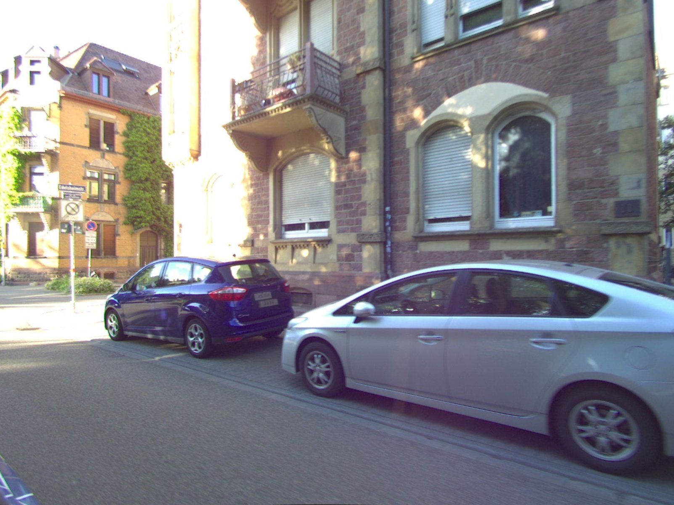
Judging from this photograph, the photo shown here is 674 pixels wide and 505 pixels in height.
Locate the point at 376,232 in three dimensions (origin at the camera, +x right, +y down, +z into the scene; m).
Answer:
(0.78, -0.38, 8.41)

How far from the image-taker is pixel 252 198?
10.8 m

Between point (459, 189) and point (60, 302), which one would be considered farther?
point (60, 302)

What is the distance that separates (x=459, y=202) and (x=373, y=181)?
173 cm

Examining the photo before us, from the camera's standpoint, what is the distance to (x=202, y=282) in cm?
652

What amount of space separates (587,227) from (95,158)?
93.4ft

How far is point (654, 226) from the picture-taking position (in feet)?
19.4

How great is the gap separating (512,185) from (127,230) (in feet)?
88.3

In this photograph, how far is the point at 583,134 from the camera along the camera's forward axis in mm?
6502

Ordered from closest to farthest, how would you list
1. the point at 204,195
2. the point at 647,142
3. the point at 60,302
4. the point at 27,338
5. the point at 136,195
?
the point at 647,142, the point at 27,338, the point at 204,195, the point at 60,302, the point at 136,195

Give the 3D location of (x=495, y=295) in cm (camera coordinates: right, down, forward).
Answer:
(162, 43, 436)

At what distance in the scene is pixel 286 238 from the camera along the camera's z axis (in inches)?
408

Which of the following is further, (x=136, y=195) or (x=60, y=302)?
(x=136, y=195)

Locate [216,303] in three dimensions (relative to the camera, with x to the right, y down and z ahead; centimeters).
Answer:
(-180, 74, 623)

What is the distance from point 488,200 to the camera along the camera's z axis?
7.40 m

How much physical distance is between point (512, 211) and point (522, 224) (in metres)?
0.39

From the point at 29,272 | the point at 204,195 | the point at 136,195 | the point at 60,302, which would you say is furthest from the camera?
the point at 136,195

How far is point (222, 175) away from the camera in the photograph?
12392 millimetres

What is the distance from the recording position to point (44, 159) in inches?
960

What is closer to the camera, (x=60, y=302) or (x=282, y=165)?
(x=282, y=165)

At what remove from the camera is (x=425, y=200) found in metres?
8.28

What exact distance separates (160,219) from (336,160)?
24011 millimetres

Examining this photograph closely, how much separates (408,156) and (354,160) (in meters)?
1.15
